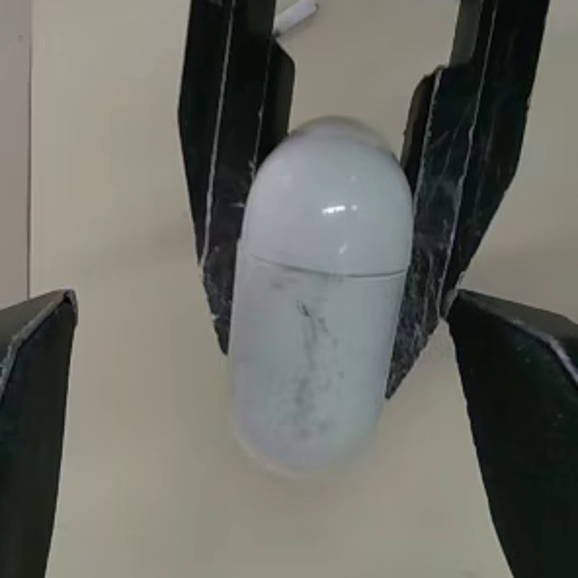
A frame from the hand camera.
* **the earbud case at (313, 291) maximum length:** 0.049 meters
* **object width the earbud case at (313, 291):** 0.022 meters
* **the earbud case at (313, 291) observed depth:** 0.095 meters
